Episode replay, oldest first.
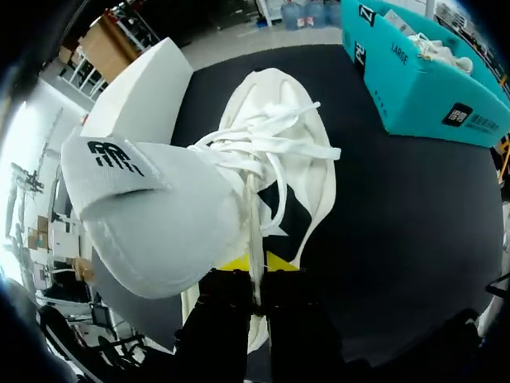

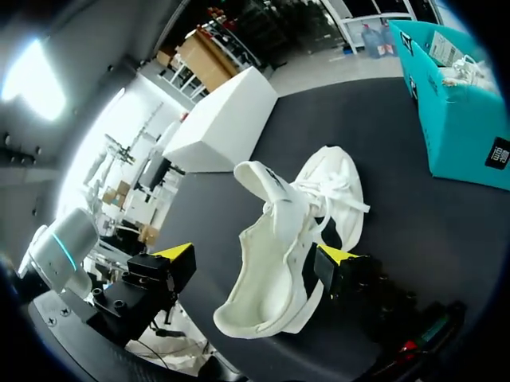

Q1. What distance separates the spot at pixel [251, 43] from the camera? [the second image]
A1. The depth is 100.2 inches.

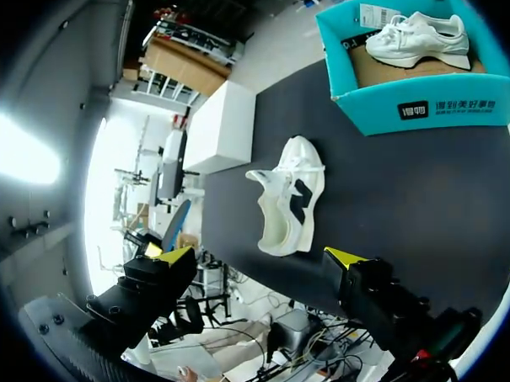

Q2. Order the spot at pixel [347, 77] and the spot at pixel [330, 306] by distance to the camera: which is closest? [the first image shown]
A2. The spot at pixel [330, 306] is nearer the lens.

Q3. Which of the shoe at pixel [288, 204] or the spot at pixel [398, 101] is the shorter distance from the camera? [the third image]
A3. The spot at pixel [398, 101].

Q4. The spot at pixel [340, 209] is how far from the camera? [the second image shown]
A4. Around 6.9 inches.

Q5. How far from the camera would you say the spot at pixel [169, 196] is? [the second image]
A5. 116.0 inches, roughly.

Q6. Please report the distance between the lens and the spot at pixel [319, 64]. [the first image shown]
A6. Close to 10.9 inches.

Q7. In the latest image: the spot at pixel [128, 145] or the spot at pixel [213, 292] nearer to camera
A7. The spot at pixel [213, 292] is closest.

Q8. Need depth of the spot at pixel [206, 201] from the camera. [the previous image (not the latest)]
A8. Close to 18.9 inches.

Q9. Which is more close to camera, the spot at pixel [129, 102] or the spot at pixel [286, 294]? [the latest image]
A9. Looks like the spot at pixel [286, 294].

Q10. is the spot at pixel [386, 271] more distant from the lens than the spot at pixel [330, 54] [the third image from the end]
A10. no

